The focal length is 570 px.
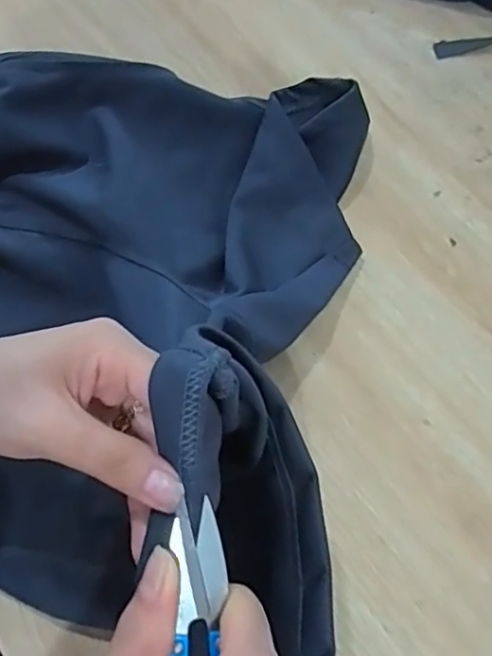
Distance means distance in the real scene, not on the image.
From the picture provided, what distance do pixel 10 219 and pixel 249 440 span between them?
0.218m

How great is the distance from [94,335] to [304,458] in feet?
0.423

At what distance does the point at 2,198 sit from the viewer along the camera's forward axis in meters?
0.379

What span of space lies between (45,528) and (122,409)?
0.453 ft

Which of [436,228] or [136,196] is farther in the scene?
[436,228]

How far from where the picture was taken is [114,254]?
0.355m

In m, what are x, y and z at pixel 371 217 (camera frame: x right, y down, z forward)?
(0.087, -0.085, 0.438)

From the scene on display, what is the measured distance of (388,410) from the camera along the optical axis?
41.2 centimetres

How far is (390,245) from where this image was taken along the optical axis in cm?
43.5

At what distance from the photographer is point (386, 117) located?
45.7 cm

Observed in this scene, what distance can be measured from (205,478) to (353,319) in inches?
8.82

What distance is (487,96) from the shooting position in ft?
1.585

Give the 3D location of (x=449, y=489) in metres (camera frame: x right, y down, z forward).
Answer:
(0.116, 0.090, 0.407)

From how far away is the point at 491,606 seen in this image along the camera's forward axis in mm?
394

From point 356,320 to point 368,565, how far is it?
144 mm

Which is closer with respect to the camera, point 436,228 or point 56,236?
point 56,236

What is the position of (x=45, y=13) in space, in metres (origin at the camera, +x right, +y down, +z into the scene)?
(-0.173, -0.274, 0.434)

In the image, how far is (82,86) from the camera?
387 mm

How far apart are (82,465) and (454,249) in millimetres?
323

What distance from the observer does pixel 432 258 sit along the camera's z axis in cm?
43.9
